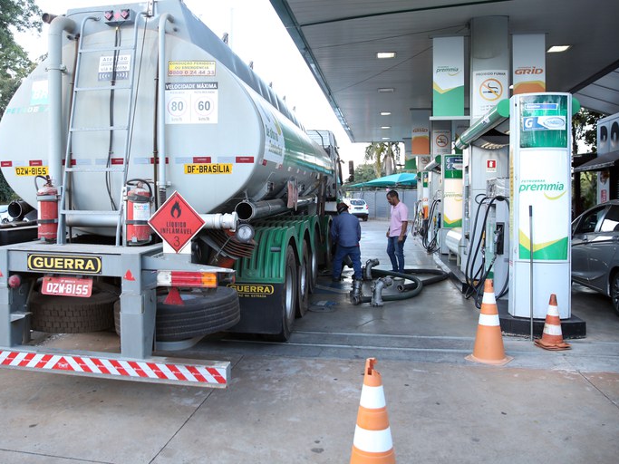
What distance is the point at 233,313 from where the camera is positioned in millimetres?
4593

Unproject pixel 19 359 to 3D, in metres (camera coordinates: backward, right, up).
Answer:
(-4.22, -2.28, -1.00)

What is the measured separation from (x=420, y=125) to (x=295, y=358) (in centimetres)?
1761

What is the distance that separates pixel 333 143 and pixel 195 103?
352 inches

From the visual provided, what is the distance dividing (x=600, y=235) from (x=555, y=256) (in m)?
2.18

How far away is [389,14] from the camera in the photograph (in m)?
10.2

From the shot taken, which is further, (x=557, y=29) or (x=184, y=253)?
(x=557, y=29)

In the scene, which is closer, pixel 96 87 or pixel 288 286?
pixel 96 87

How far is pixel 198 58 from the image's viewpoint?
4.89m

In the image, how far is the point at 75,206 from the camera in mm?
5166

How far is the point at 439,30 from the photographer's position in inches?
445

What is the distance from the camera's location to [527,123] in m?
6.39

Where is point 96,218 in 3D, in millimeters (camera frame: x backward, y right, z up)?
(-4981, -1980, 122)

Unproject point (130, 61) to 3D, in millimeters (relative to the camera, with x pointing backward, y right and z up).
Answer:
(-4968, -1664, 1584)

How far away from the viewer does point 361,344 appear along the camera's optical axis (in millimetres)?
6302

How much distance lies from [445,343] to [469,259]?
3.06m

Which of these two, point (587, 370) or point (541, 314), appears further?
point (541, 314)

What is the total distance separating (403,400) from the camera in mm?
4590

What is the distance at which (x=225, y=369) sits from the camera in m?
3.96

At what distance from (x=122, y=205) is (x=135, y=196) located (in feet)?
0.86

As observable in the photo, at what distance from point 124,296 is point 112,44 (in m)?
2.54

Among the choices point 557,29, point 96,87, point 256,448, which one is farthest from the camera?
point 557,29

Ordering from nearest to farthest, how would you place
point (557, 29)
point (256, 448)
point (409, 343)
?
point (256, 448) < point (409, 343) < point (557, 29)
